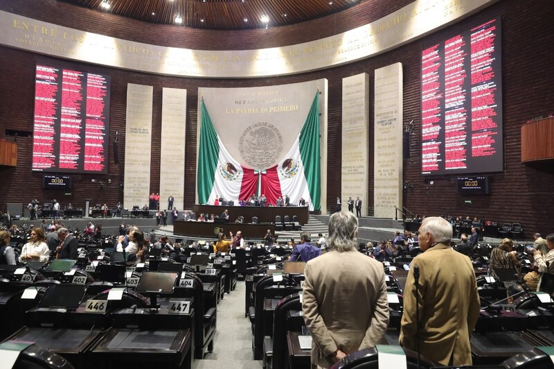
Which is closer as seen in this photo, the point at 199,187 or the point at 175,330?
the point at 175,330

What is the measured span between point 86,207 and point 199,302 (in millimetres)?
16444

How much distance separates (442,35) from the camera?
1405cm

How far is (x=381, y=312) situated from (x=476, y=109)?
12.9 m

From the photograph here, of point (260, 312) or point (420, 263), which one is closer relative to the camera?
point (420, 263)

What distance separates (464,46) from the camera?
12961 millimetres

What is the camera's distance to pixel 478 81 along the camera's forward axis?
12.4 metres

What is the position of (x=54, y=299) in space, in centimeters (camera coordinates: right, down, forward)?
(-152, 78, 246)

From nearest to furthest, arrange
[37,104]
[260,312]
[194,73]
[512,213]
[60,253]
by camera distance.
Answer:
[260,312]
[60,253]
[512,213]
[37,104]
[194,73]

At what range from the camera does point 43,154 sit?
16938 mm

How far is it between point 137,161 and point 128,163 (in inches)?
17.7

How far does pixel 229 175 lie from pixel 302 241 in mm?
14161

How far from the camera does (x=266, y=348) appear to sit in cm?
309

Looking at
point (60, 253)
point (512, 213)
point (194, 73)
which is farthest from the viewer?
point (194, 73)

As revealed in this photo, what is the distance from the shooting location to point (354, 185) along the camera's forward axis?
1720cm

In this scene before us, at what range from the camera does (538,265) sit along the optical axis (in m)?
4.34

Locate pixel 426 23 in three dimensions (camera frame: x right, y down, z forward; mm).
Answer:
(5979, -6423, 14469)

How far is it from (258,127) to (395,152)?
7803mm

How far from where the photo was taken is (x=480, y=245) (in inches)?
392

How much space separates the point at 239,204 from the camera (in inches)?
704

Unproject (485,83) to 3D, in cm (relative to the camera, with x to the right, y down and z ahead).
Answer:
(705, -342, 1224)

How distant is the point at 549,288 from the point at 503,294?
2.33 feet
